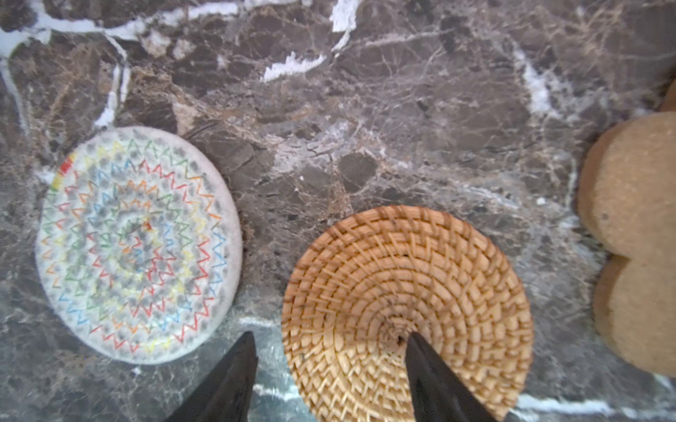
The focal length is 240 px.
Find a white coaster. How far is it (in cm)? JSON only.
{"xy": [139, 241], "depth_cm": 11.2}
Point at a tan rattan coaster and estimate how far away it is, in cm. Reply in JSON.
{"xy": [402, 270], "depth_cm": 10.1}
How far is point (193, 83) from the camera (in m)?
0.111
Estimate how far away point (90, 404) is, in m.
0.128
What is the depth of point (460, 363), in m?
0.099
